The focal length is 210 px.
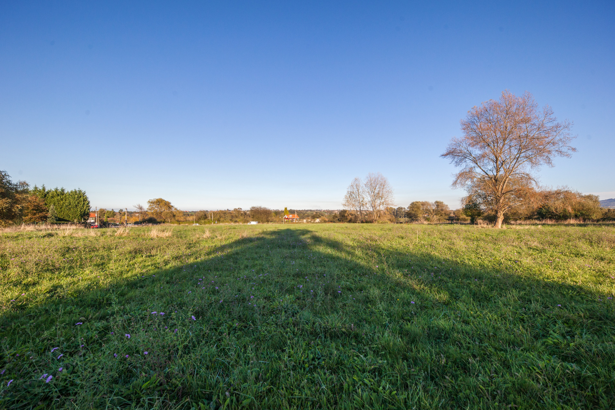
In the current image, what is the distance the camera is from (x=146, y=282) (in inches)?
191

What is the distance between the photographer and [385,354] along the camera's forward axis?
239 cm

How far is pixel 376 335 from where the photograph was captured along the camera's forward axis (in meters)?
2.69

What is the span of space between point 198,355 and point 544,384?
333 centimetres

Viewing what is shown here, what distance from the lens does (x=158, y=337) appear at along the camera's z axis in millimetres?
2551

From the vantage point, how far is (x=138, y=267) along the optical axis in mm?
5930

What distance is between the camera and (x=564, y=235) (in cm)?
944

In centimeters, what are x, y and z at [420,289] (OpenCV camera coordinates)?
(235, 175, 433)

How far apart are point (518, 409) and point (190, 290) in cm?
494

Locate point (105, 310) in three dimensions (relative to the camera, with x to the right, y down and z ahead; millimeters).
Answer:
(-3305, 1719, 3416)

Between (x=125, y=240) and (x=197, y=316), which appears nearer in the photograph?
(x=197, y=316)

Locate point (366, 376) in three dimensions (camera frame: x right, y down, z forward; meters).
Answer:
(0.58, 1.68, 2.05)

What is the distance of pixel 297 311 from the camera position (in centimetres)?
353

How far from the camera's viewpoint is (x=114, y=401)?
1.75m

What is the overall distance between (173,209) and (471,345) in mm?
87290

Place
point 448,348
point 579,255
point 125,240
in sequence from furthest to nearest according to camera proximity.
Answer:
point 125,240 > point 579,255 > point 448,348

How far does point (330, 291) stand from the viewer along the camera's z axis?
14.1ft

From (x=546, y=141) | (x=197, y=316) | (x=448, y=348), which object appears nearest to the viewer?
(x=448, y=348)

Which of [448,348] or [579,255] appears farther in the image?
[579,255]

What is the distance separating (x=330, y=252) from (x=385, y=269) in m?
2.77

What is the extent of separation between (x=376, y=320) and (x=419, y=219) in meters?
49.9

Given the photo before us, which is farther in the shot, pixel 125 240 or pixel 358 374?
pixel 125 240

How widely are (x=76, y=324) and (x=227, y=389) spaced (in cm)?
257
